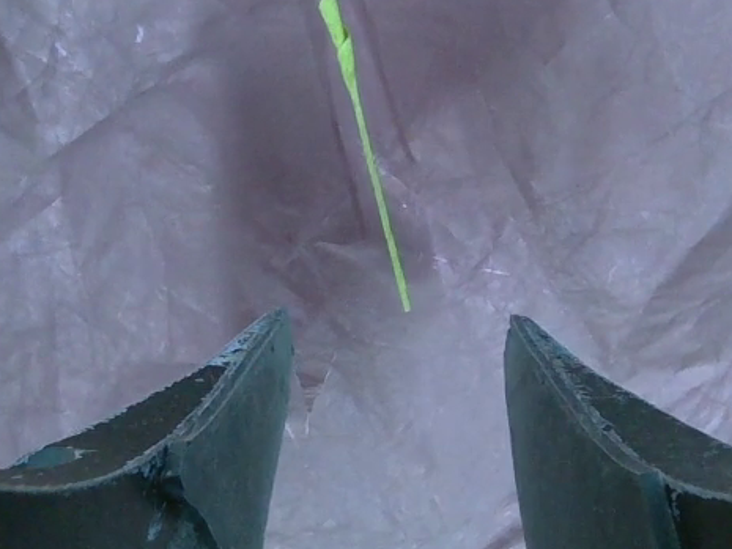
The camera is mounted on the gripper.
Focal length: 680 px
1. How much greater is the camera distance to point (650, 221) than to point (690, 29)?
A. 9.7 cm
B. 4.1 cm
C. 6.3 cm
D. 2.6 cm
D
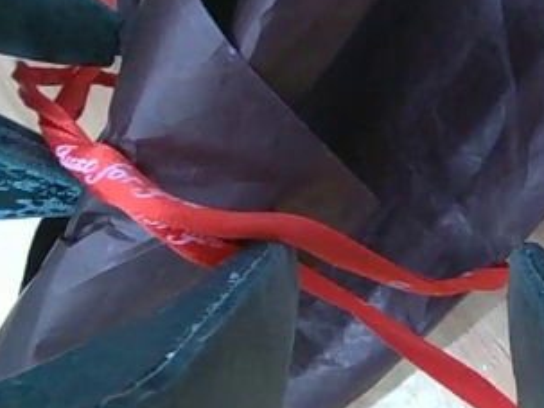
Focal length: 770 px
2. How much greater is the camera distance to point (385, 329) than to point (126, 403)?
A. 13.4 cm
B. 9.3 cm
B
